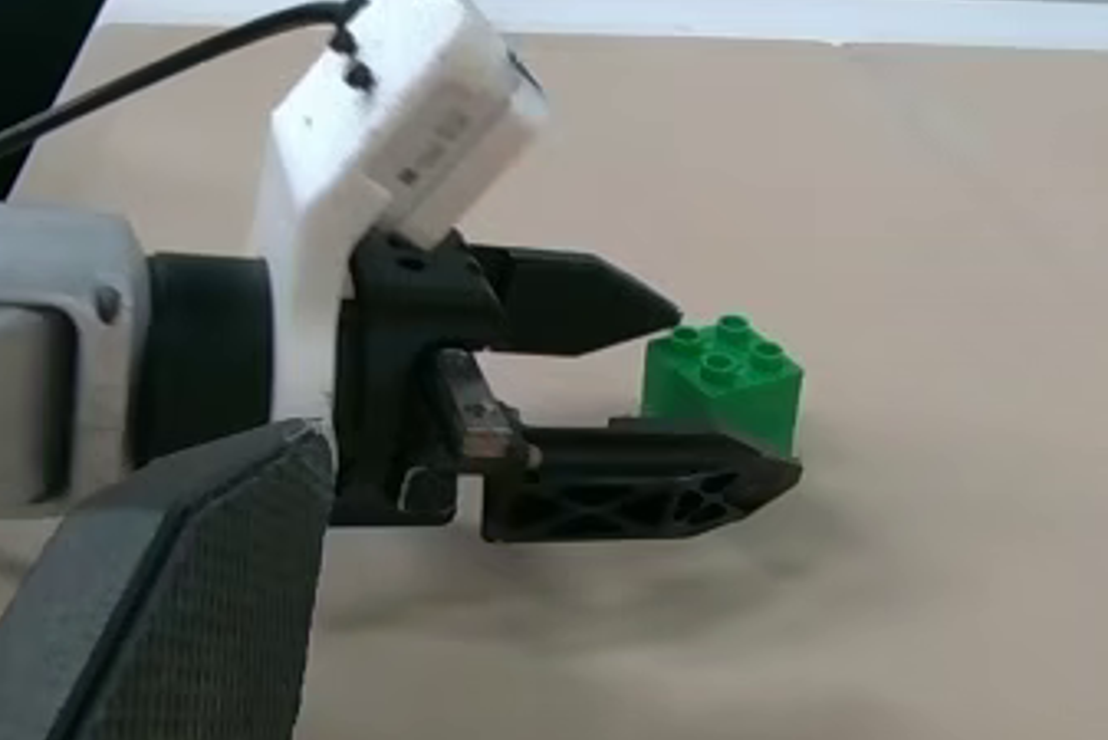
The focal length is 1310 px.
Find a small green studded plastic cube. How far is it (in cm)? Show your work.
Position in the image: (728, 376)
Edges: (650, 354), (795, 396)
Apparent size = √((795 - 650)² + (396 - 354)²) = 151 px
True size ≈ 3.8 cm
Depth = focal length · true size / apparent size = 1310 · 3.8 / 151 = 33.0 cm
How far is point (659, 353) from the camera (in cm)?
33.2
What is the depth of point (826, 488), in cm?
35.3
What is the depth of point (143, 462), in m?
0.247
